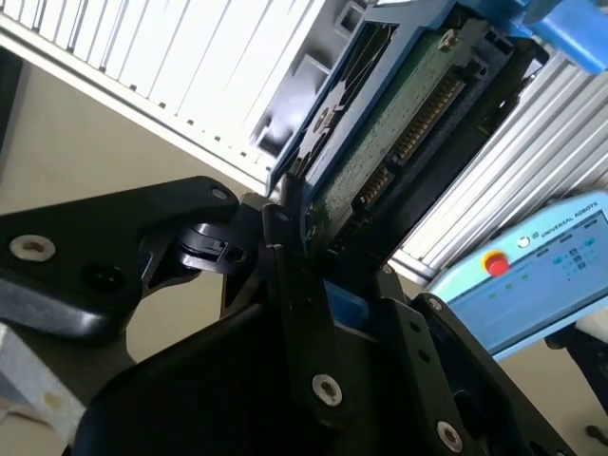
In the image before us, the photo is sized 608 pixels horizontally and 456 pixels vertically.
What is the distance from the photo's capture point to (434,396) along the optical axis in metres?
0.078

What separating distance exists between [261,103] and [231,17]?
0.336 ft

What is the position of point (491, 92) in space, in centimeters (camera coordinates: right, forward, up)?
(4.9, 9.7, 3.5)

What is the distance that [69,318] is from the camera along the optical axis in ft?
0.203

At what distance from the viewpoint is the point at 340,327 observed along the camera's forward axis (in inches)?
3.75

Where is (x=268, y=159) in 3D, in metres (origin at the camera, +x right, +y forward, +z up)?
(-0.047, 0.523, 0.093)

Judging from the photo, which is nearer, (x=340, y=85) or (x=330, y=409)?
(x=330, y=409)

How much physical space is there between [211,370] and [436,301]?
8.0 cm

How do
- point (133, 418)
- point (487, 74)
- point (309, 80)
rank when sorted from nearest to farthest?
1. point (133, 418)
2. point (487, 74)
3. point (309, 80)

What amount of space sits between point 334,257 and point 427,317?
0.034 m

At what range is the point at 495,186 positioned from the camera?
523 mm

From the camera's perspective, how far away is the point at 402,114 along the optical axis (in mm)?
111

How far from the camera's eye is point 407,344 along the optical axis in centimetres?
8.9

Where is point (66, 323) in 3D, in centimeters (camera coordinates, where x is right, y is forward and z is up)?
(-4.0, 6.2, -1.6)

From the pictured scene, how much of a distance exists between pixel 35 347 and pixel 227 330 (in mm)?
33

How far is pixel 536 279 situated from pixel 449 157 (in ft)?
1.867

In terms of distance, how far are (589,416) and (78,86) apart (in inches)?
108.01

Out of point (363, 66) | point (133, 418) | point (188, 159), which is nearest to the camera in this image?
point (133, 418)

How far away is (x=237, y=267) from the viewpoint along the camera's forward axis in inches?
4.40

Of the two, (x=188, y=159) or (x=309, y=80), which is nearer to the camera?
(x=309, y=80)

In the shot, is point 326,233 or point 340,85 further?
point 340,85

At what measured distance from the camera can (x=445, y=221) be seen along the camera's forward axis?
0.554m

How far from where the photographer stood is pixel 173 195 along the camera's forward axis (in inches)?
3.95
